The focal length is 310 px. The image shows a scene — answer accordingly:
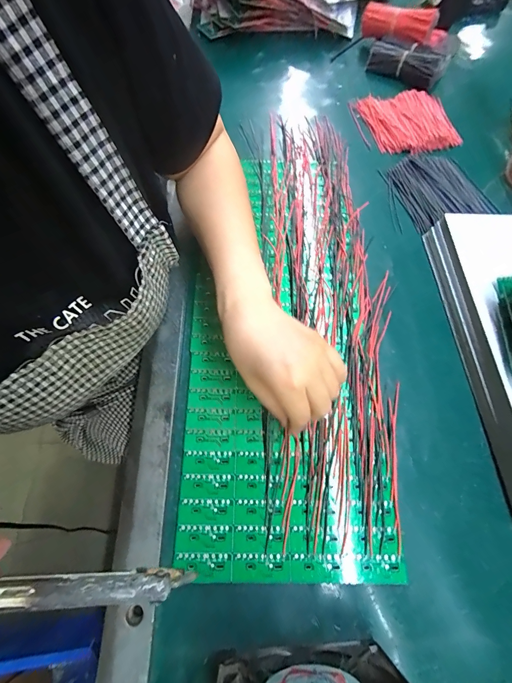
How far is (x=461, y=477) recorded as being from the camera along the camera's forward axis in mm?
291

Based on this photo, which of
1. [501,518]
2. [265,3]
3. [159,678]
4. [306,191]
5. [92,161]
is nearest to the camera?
[92,161]

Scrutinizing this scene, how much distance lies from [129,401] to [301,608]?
30.0 cm

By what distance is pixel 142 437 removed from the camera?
11.40 inches

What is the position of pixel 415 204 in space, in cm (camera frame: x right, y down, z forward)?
(21.6, -18.6, 42.0)

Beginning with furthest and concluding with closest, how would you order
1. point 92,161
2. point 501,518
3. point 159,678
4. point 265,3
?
point 265,3 > point 501,518 > point 159,678 > point 92,161

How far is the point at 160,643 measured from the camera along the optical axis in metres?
0.24

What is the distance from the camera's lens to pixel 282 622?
0.25 meters

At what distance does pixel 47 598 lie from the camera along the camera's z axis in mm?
148

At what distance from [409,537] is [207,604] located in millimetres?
180

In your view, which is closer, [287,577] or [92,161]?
[92,161]

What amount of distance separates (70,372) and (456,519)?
349mm

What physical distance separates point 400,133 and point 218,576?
605 mm

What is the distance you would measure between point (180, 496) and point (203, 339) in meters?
0.15

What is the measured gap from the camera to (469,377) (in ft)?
1.07

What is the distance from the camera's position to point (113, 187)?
0.625ft

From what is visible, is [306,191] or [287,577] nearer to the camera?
[287,577]

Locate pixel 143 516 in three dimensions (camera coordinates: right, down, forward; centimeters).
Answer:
(-9.5, 14.7, 26.1)

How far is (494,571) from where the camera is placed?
0.26 m

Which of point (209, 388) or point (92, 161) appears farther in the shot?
point (209, 388)

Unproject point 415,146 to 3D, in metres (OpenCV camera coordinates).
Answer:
(0.237, -0.290, 0.461)

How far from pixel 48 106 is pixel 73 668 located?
3.684 feet

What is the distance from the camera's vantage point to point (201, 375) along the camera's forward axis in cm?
31.9
